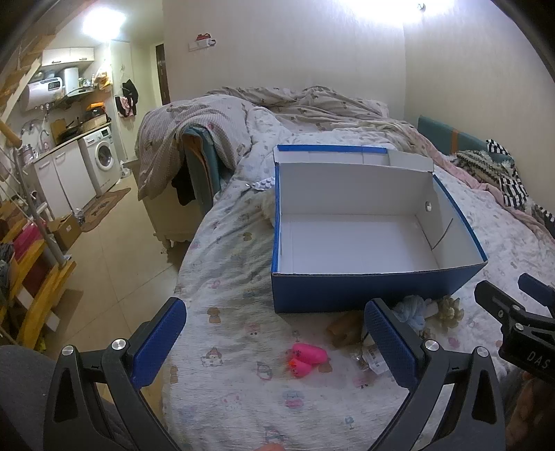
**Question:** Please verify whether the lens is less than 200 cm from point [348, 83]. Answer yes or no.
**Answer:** Yes.

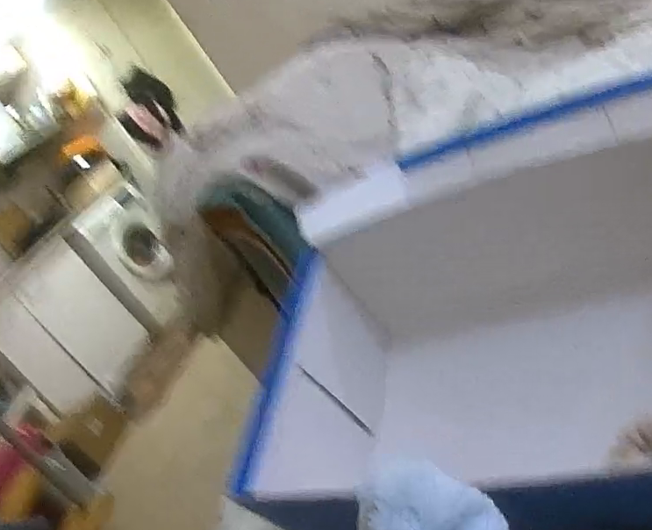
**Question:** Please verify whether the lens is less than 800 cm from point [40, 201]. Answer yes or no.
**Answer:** Yes.

